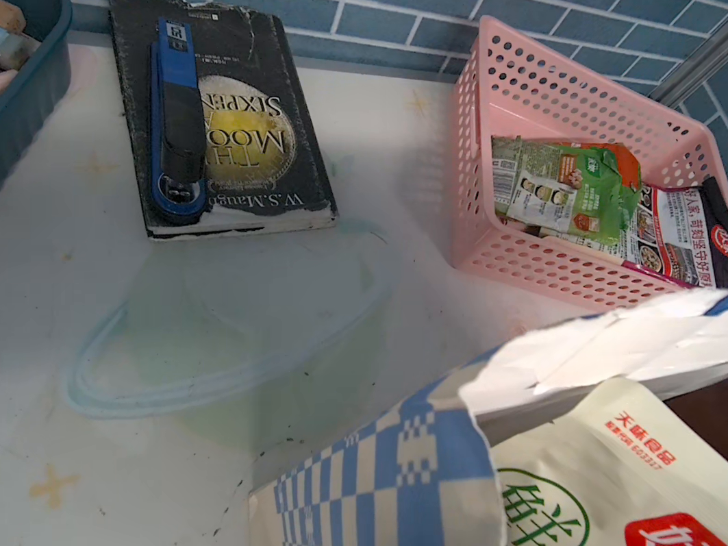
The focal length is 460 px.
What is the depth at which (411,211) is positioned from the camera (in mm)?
454

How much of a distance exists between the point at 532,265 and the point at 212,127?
0.296 meters

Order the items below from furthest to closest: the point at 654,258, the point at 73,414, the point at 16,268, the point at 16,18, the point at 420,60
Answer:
the point at 420,60 > the point at 654,258 > the point at 16,18 > the point at 16,268 > the point at 73,414

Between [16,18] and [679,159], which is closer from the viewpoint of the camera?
[16,18]

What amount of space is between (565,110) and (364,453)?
56.3cm

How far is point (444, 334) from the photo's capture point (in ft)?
1.336

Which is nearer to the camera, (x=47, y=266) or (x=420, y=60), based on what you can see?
(x=47, y=266)

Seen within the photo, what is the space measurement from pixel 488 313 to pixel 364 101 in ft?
0.800

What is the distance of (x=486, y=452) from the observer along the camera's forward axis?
7.6 centimetres

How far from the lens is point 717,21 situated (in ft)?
2.054

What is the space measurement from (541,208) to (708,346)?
1.092 ft

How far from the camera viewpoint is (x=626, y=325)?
12.4cm

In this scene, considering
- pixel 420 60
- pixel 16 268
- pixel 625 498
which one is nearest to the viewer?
pixel 625 498

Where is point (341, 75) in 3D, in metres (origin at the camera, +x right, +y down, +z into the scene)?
(-0.022, -0.193, 0.501)

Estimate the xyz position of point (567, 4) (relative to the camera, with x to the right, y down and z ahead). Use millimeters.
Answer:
(238, -290, 540)

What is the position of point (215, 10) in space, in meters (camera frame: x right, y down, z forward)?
(-0.131, -0.218, 0.435)

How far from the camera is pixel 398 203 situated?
1.484ft

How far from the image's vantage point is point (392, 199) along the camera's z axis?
45.2 cm

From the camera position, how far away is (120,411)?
0.299 m

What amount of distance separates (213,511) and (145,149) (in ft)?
0.810

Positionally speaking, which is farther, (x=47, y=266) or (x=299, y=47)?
(x=299, y=47)

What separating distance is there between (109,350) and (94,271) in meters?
0.055

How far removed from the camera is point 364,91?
501mm
